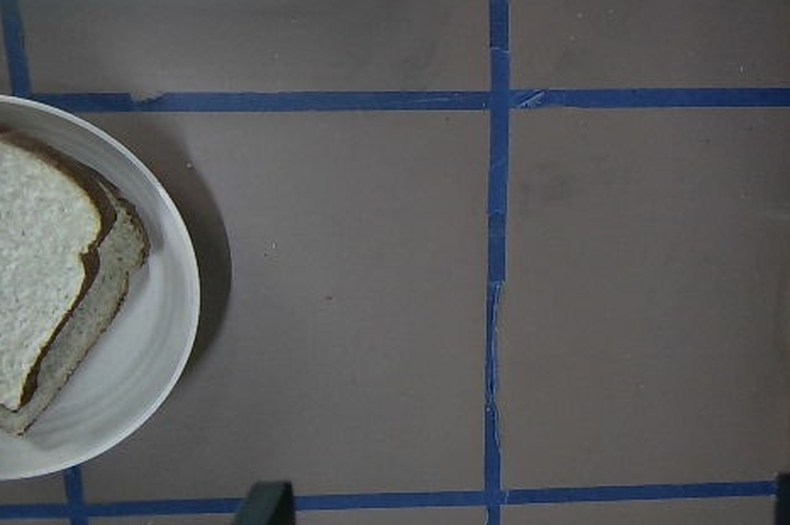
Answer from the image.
Alignment to the bread located at 36,244, two components please: lateral and vertical.
A: left 0.219 m, up 0.018 m B: right 0.219 m, up 0.018 m

A: left 0.219 m, up 0.018 m

Could you tell me how far to the left or right the plate located at 126,376 is from the fingers?
A: right 0.199 m B: left 0.199 m

B: left 0.199 m

